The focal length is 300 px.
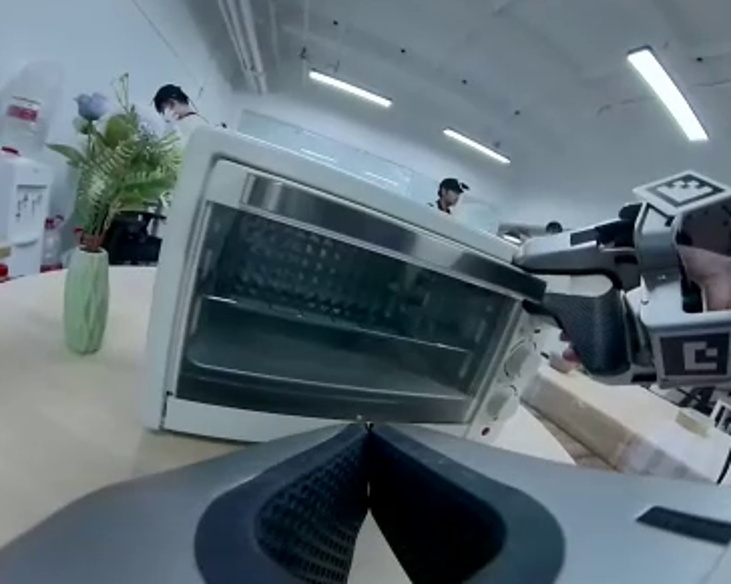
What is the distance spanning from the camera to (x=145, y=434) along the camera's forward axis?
0.251 meters

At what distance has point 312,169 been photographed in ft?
0.667

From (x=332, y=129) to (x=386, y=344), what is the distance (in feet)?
18.399

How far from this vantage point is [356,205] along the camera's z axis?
0.219 metres

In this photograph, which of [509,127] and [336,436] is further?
[509,127]

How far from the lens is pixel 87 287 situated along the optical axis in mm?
282

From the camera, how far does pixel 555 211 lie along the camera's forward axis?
5.099 metres

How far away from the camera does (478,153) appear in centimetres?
564.7

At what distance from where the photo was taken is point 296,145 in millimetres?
4953

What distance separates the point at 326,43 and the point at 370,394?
5.575m

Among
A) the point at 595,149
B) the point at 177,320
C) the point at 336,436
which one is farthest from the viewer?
the point at 595,149

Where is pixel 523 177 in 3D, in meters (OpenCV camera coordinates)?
(3.344, -2.417, 5.782)

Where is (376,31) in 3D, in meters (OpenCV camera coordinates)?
(0.152, -3.779, 3.568)

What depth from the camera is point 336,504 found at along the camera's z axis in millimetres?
86

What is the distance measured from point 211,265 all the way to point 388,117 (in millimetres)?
5925

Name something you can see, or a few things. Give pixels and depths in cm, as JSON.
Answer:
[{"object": "oven", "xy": [328, 320], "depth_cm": 27.2}]

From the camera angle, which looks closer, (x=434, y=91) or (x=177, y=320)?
(x=177, y=320)

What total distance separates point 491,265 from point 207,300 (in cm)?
24.2
